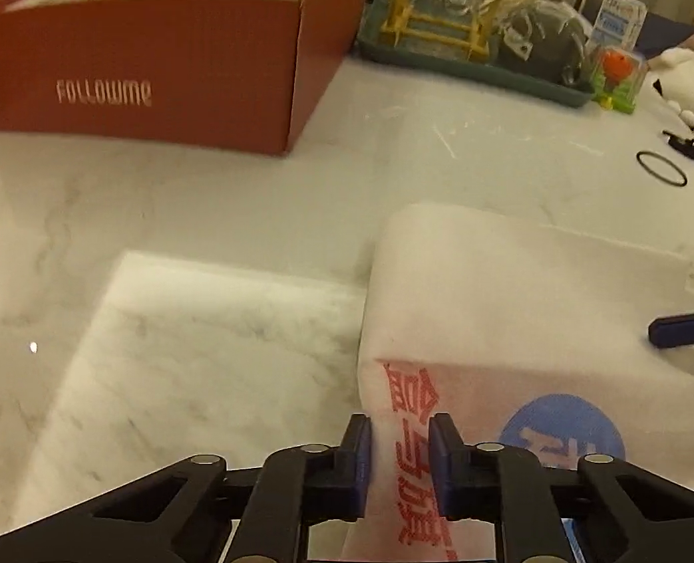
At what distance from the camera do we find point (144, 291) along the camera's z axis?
22.3 centimetres

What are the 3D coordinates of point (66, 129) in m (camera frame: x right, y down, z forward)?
(-0.209, -0.112, 0.313)

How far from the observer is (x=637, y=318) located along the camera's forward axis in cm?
22.6

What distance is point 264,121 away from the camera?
0.29 m

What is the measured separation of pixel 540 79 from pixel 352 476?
0.48m

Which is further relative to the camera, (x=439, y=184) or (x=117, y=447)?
(x=439, y=184)

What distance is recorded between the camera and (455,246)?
226 mm

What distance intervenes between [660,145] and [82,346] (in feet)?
1.70

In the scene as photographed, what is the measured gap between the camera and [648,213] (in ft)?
1.06

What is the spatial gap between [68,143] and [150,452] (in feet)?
0.82

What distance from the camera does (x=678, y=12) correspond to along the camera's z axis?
5.616 ft

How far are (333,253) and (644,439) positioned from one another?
0.17 metres

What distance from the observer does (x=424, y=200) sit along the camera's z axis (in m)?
0.29

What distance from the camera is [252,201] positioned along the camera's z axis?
277 millimetres

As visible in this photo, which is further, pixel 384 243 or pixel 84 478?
pixel 384 243

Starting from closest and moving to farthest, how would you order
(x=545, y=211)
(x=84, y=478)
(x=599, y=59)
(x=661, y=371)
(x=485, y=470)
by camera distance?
(x=485, y=470)
(x=84, y=478)
(x=661, y=371)
(x=545, y=211)
(x=599, y=59)

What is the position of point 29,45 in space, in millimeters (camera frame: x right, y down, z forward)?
(-224, -164, 264)

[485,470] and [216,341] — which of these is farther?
[216,341]

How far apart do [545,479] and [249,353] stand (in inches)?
5.76

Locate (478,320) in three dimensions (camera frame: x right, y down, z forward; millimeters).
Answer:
(54, 16, 200)

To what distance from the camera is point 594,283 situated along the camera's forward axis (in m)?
0.23

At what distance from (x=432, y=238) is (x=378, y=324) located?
0.194 feet

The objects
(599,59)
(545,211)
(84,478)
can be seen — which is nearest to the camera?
(84,478)
